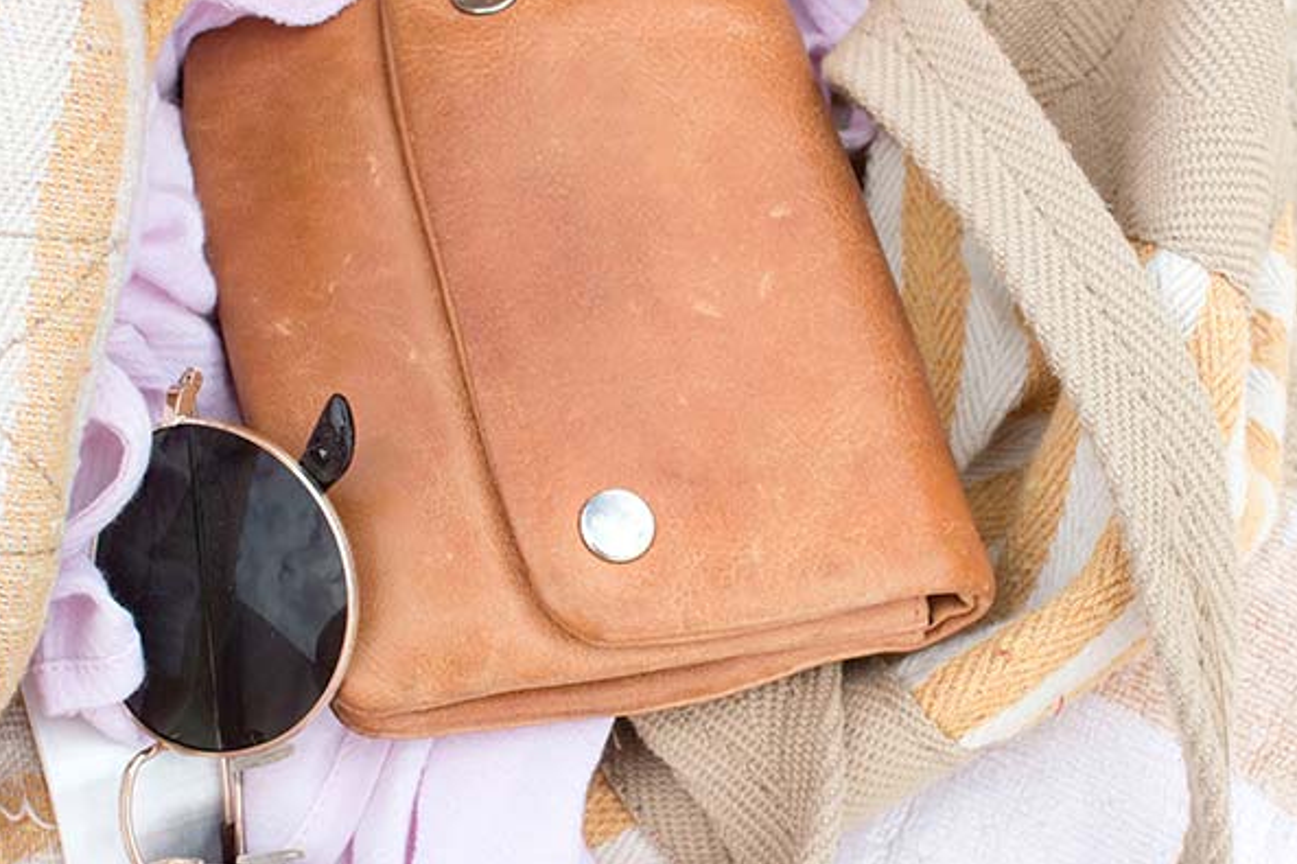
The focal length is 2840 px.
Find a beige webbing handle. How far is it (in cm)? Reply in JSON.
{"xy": [1158, 526], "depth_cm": 47.9}
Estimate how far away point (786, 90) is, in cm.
51.8
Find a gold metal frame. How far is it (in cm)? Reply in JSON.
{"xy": [230, 797], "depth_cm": 50.1}
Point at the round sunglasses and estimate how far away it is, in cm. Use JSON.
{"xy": [235, 698], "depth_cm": 49.0}
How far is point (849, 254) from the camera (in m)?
0.506
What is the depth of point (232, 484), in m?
0.489
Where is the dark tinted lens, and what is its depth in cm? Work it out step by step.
Location: (224, 591)
Endpoints: (202, 425), (246, 749)
Size in pixels = sqrt((246 - 202)^2 + (749 - 425)^2) = 327 px
True size: about 5.6 cm
Depth = focal length * true size / size in pixels = 2840 * 5.6 / 327 = 48.6 cm
